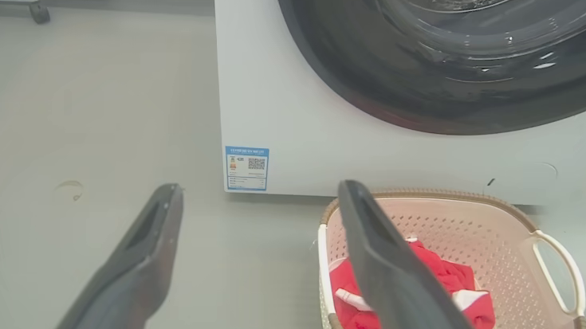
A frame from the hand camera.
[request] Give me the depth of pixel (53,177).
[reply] 68.3cm.
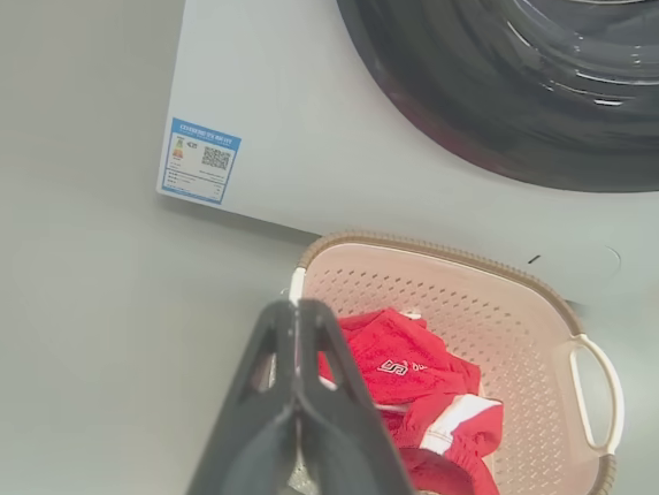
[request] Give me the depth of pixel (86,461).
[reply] 45.7cm.
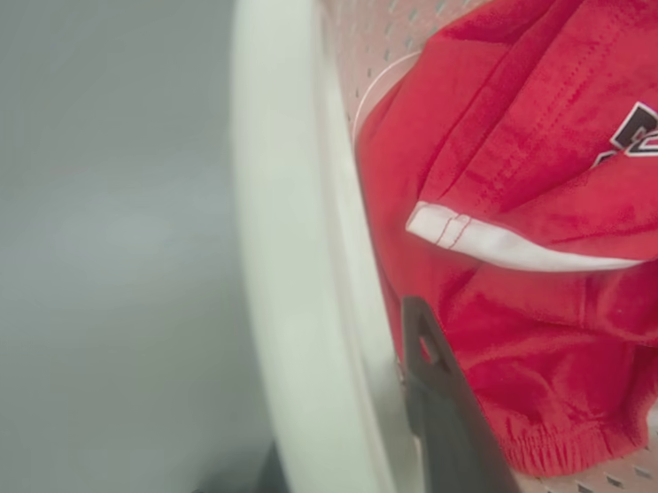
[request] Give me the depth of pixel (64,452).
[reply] 36.3cm.
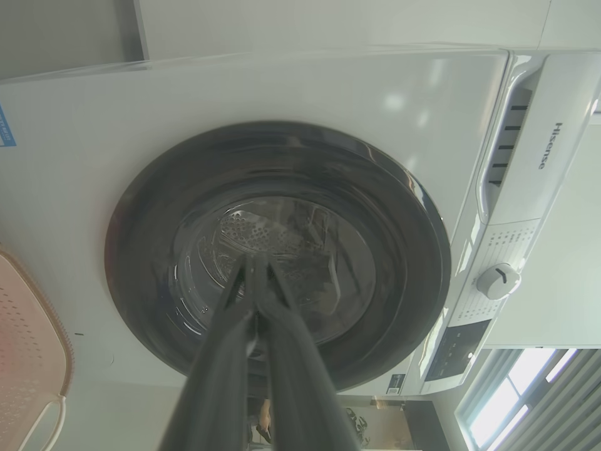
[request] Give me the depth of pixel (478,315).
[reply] 53.1cm.
